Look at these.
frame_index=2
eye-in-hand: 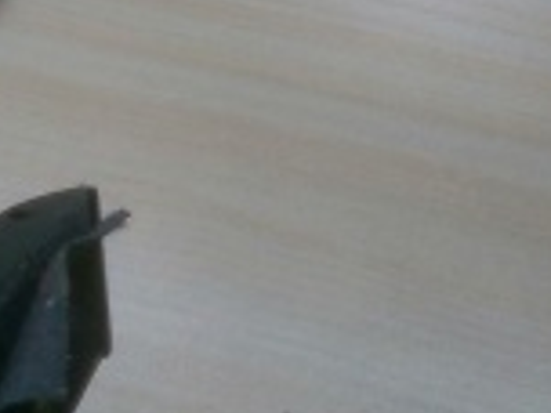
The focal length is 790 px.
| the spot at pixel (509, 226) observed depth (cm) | 15.3 |
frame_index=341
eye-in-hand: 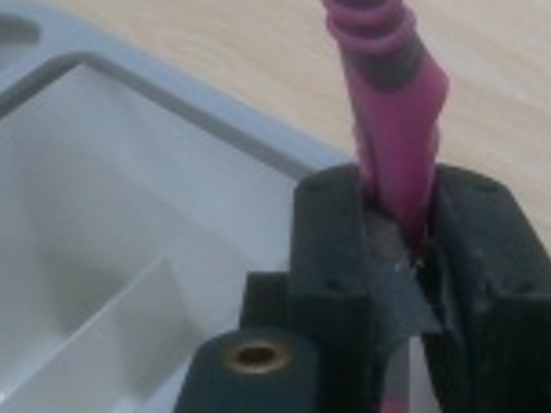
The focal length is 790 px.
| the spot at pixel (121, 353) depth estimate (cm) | 21.7 |
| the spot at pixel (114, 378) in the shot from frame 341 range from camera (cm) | 21.8 |
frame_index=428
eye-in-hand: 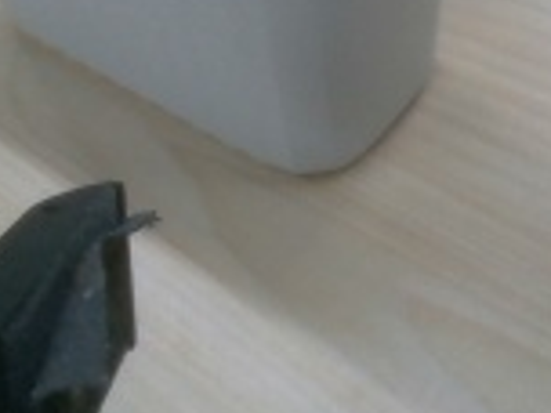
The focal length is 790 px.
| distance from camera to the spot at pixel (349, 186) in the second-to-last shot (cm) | 9.7 |
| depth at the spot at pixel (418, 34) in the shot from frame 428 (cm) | 21.2 |
